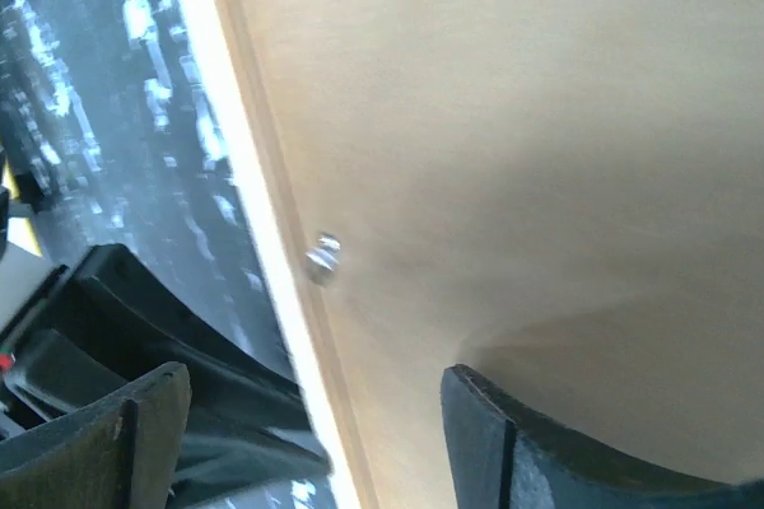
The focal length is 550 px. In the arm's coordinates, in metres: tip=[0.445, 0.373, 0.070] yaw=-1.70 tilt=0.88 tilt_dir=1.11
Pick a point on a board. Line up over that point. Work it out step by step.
Board: pixel (581, 168)
Where the gripper would land: (405, 322)
Error right in the image ≈ 0.042 m
Error up in the image ≈ 0.061 m
Image right, in the arm's axes = (cos(yaw), sin(yaw)) = (cos(-1.70), sin(-1.70)) = (-0.129, -0.992)
Image up, in the arm's axes = (-sin(yaw), cos(yaw)) = (0.992, -0.129)
Move = error right * image right + error up * image up = 0.042 * (-0.129, -0.992) + 0.061 * (0.992, -0.129) = (0.055, -0.050) m
Target = tip + move = (0.445, 0.373) + (0.055, -0.050) = (0.500, 0.323) m
Distance to move = sqrt(0.055^2 + (-0.050)^2) = 0.074 m
Lined up before moving (within 0.02 m)? 0.074 >= 0.02, so no
